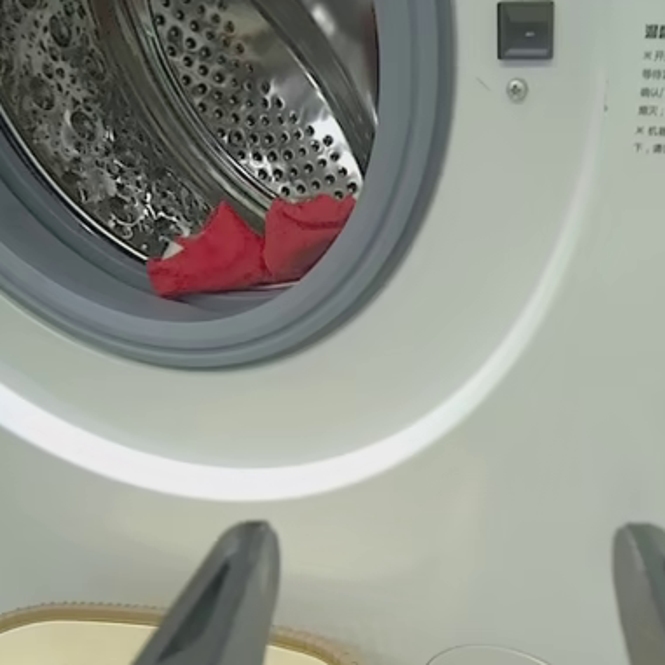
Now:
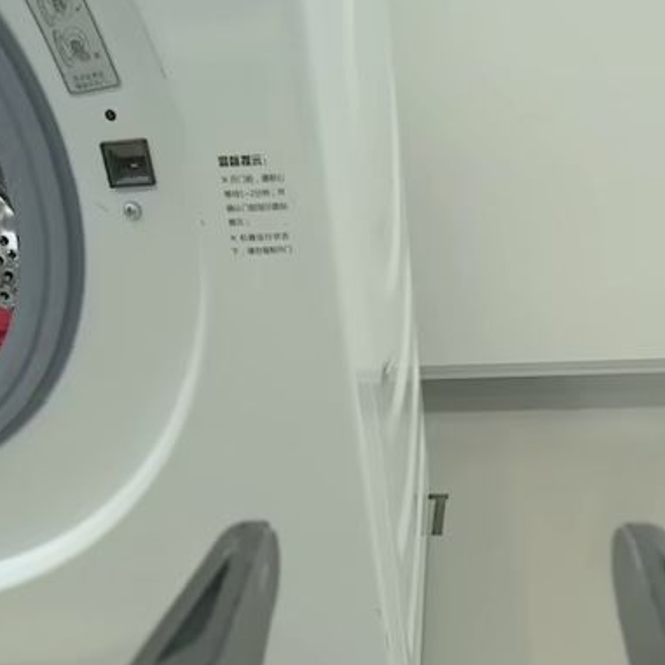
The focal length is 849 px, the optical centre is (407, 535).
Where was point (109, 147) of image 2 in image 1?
[506, 8]
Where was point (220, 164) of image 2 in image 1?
[647, 36]
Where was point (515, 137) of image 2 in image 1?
out of view
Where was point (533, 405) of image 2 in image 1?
out of view
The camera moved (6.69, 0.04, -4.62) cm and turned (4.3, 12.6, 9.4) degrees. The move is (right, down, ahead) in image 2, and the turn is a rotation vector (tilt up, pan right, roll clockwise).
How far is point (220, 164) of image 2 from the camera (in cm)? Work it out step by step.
Match in image 1: (647, 36)
Lens distortion: small
Without the rotation = (647, 36) rotated by (-4.3, -12.6, -9.4) degrees = (376, 114)
Shift in x = 376 - 220 = 156 px
Pixels from centre = 376 - 407 = -31 px
Depth = (focal length · move right - pixels from centre · move ahead) / shift = (849 · 6.69 - (-31) · (-4.62)) / 156 = (5679.81 - 143.22) / 156 = 5536.59 / 156 = 35.5 cm
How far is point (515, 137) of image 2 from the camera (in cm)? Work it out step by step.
Match in image 1: out of view, so can't triangulate
Depth by eye ≈ 87.1 cm
